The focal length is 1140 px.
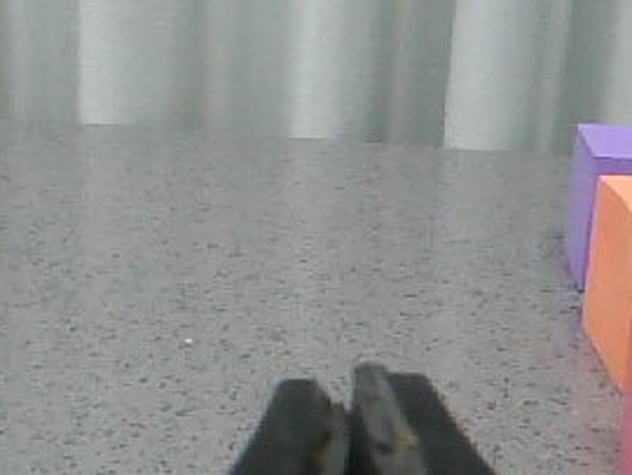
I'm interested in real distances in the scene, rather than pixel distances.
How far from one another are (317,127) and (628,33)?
0.199 metres

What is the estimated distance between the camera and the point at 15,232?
524 millimetres

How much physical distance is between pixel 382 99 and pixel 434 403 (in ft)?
2.064

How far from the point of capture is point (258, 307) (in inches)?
17.83

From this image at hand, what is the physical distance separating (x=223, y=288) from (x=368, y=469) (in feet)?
1.199

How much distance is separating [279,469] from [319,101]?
2.027 ft

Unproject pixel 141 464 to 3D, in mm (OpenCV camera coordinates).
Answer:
(-50, 65, 337)

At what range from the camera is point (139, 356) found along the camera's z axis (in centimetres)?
40.5

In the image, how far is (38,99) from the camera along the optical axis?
29.51 inches

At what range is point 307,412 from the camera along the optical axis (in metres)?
0.111

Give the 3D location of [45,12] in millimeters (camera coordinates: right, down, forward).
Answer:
(-171, -142, 727)

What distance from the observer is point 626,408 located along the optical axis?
0.343 meters

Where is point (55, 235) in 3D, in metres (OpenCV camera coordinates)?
(-0.118, -0.001, 0.523)

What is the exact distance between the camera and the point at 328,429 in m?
0.109

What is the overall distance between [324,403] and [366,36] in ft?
2.011

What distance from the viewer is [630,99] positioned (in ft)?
2.307

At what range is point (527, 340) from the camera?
43.3 cm

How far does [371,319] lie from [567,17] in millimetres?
339
